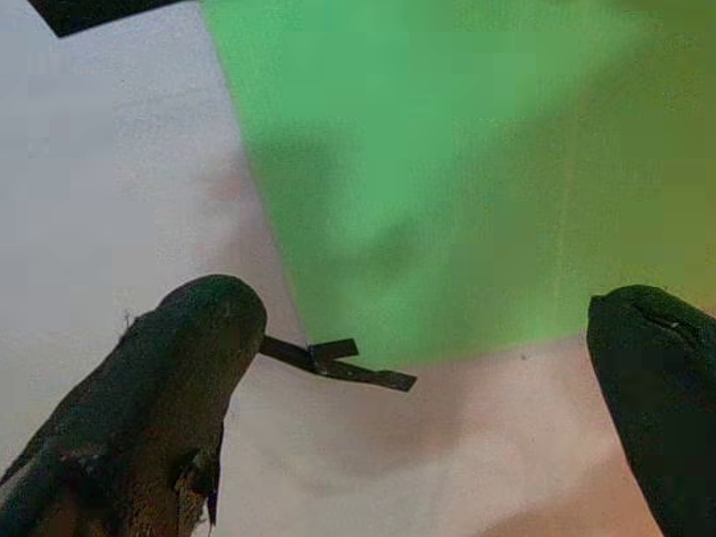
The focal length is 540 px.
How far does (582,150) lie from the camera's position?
278mm

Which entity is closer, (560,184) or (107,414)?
(107,414)

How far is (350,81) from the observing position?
0.815 ft

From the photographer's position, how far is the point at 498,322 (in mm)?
346

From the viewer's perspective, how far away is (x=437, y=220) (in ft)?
0.972

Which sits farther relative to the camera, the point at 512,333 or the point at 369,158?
the point at 512,333

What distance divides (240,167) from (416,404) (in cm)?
21.4

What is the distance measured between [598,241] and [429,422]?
0.591 feet

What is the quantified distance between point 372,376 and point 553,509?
266 millimetres

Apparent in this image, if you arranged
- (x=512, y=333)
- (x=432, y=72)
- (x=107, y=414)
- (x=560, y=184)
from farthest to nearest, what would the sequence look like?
(x=512, y=333) → (x=560, y=184) → (x=432, y=72) → (x=107, y=414)

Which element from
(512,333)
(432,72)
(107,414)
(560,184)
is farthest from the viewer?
(512,333)

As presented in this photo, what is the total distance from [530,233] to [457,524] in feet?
1.032

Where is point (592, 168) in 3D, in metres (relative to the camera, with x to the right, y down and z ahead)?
(0.127, -0.054, 0.286)

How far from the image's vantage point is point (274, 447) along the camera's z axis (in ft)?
1.297

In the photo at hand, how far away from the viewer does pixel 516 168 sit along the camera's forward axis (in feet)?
0.925

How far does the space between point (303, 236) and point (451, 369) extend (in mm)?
148

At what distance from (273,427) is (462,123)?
24.6cm

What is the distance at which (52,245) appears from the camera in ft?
0.924

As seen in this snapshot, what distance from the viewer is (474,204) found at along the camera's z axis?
0.293 meters

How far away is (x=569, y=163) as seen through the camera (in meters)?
0.282

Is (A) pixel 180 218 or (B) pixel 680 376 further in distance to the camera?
(A) pixel 180 218

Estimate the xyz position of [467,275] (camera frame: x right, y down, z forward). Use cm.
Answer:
(6.6, 0.4, 32.1)

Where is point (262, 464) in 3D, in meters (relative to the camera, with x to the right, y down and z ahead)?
(-0.072, 0.148, 0.405)
